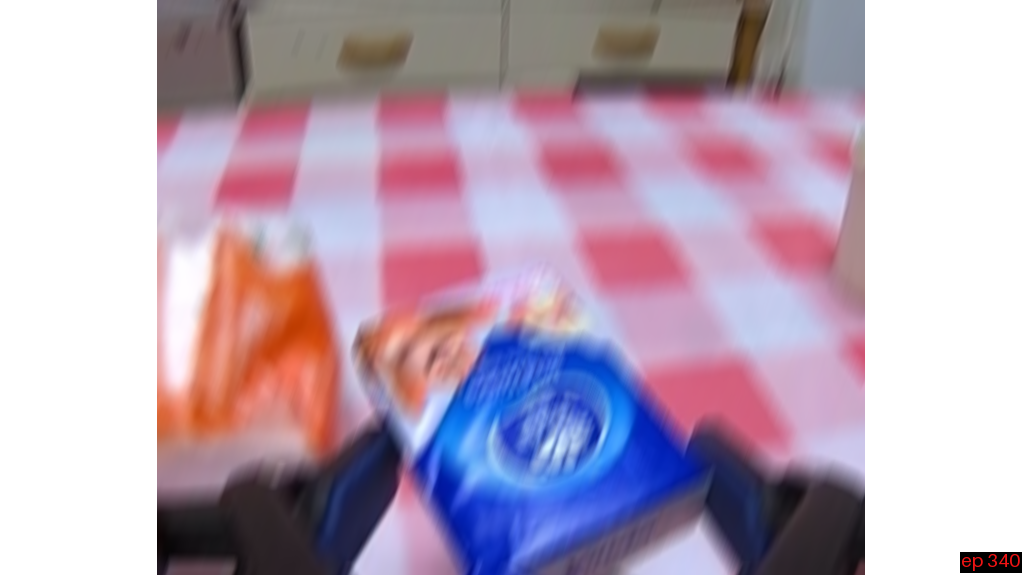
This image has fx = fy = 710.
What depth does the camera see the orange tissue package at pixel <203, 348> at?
19.0 centimeters.
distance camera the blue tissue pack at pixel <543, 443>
12.0 centimeters.
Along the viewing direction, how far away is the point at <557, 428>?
12.2 centimeters.
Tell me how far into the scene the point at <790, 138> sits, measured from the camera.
47.7 centimeters.
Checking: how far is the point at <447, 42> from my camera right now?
129.2 centimeters.
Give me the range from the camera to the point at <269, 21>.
120.1 centimeters.
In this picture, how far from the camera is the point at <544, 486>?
11.5 centimeters.
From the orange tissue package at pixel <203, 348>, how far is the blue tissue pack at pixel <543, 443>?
11.8 centimeters.
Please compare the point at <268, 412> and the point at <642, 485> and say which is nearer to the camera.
The point at <642, 485>.
